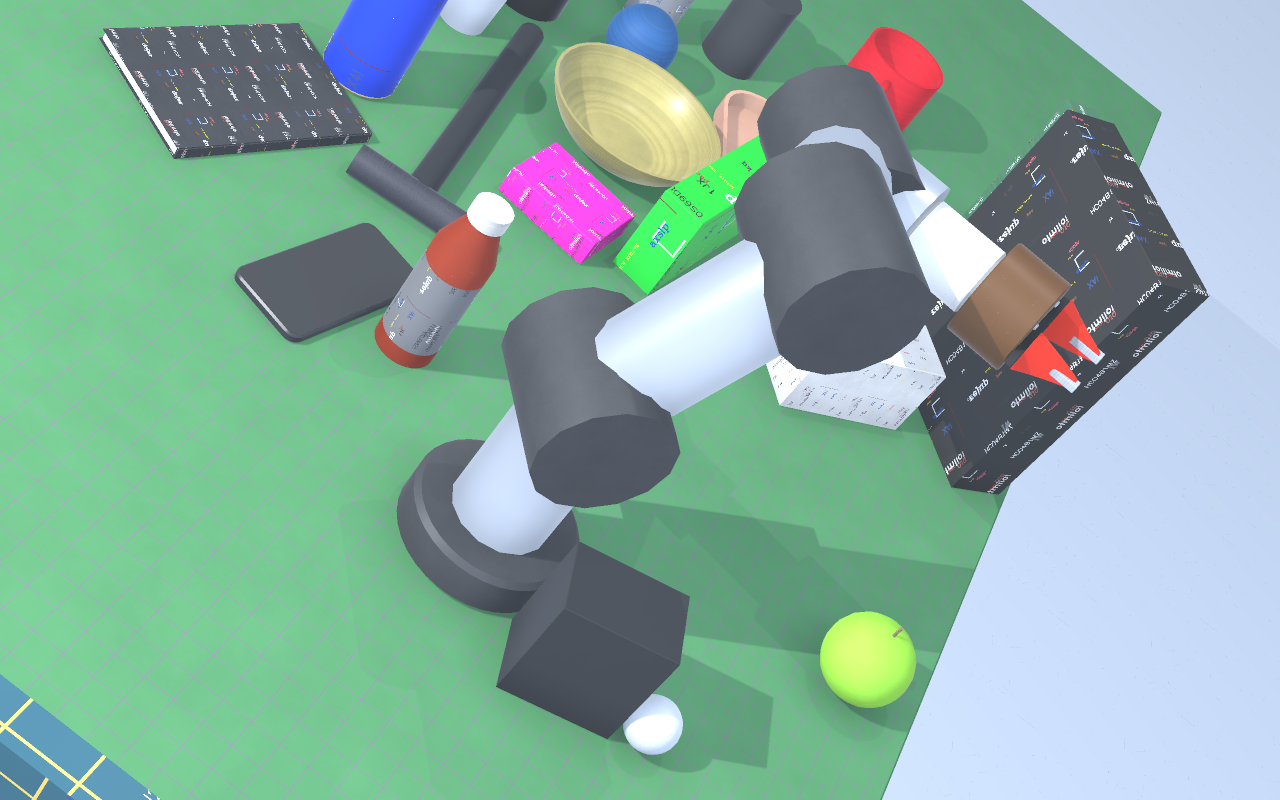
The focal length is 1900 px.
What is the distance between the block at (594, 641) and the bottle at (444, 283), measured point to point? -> about 0.29 m
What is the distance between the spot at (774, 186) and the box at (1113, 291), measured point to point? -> about 0.48 m
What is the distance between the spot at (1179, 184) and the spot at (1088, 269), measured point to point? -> about 2.95 m
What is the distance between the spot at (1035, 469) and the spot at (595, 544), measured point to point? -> about 2.04 m
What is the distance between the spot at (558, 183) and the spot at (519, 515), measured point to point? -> about 0.43 m
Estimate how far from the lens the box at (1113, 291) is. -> about 1.52 m
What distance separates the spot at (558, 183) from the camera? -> about 1.58 m
